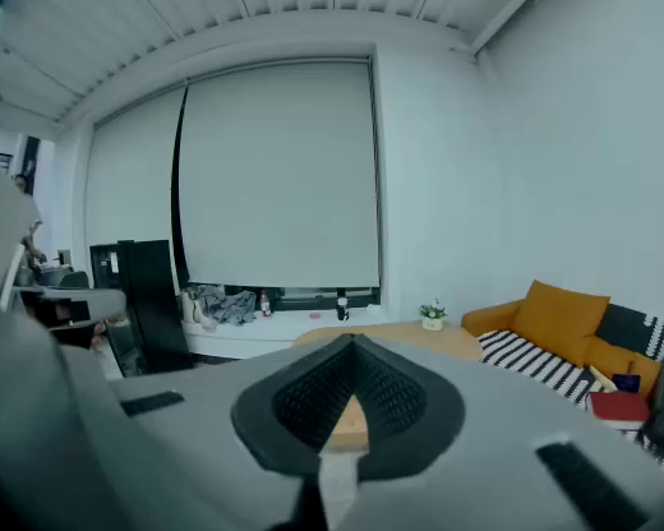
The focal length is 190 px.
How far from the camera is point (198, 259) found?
1547 millimetres

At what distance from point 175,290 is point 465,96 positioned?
296.2 centimetres

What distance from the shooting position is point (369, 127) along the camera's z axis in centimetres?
122.8

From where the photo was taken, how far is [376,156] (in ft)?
4.167

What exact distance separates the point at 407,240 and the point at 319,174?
801mm

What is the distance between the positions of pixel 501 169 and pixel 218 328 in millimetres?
2559

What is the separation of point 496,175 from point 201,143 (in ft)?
8.177

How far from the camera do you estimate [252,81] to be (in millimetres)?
1174

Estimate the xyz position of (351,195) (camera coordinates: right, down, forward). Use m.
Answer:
(0.140, -0.509, 1.336)

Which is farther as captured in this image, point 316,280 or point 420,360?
point 316,280

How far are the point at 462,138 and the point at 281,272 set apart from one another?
1748 mm

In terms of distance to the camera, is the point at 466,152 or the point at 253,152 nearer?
the point at 466,152

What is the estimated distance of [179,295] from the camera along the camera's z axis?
4.704 ft

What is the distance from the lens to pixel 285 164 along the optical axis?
1.322 metres

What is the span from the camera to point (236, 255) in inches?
58.94

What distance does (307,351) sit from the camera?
9.5 cm

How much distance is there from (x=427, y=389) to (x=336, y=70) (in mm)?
1978

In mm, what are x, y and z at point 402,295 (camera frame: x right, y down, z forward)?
(487, 216, 1279)

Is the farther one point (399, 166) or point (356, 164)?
point (356, 164)

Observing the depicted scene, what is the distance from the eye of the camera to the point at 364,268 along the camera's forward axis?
4.640 ft

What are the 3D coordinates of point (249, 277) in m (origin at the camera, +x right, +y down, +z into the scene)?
(-0.667, 0.106, 1.523)
